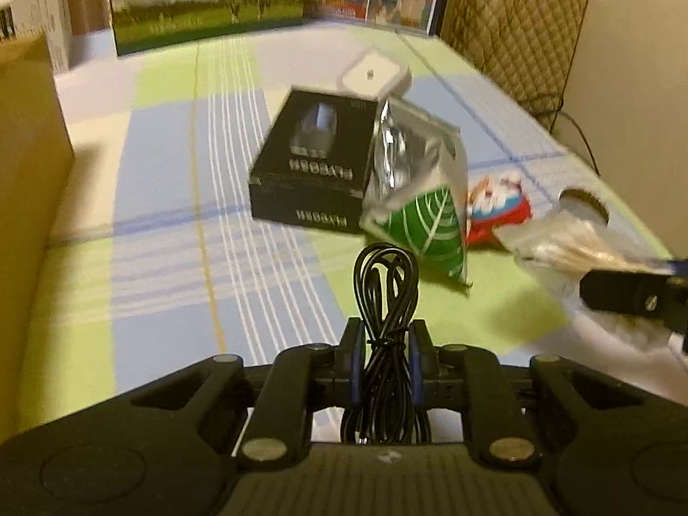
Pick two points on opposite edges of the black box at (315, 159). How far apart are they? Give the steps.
Real size ≈ 8.0 cm
Edge pixels: (260, 151), (371, 167)
Size in the image = √((371 − 260)² + (167 − 151)²) = 112 px
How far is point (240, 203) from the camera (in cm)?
30.9
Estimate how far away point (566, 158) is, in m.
0.435
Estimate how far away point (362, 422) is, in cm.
12.1
